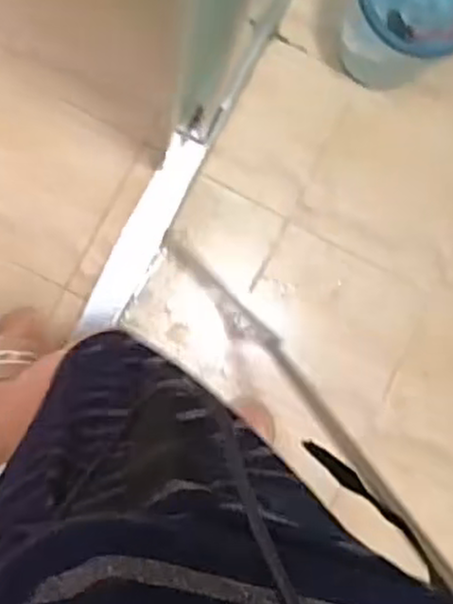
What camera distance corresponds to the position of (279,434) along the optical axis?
4.295 ft

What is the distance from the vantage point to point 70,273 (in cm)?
128.5

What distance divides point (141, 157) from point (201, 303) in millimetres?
294

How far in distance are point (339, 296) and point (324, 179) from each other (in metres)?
0.222

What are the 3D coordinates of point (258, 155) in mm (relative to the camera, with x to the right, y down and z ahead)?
(59, -271, 1314)

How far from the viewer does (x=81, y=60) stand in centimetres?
132.0

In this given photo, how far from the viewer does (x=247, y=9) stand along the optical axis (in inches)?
51.23

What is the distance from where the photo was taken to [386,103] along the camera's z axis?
134.1 cm

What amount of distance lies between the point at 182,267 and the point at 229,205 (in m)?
0.143

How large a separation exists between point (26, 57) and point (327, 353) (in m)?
0.788

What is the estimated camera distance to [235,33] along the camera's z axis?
130.4cm

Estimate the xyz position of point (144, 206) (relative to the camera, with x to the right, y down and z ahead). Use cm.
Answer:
(-14.9, -17.3, 128.9)

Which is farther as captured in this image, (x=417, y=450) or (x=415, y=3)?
(x=417, y=450)

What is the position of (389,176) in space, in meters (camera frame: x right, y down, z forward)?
(0.306, -0.238, 1.354)

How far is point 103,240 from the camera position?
130.2 centimetres

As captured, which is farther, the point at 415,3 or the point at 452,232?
the point at 452,232

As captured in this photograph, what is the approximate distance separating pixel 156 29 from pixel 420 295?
2.320 ft

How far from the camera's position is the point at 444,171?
1355 mm

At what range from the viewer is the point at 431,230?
4.495 ft

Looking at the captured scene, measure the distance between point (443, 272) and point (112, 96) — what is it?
708 millimetres
